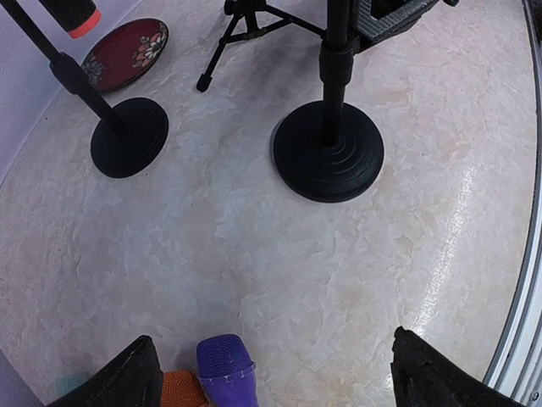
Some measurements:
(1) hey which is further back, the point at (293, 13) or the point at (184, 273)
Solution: The point at (293, 13)
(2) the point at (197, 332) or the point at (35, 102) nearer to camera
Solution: The point at (197, 332)
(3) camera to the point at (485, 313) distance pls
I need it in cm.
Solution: 23.0 centimetres
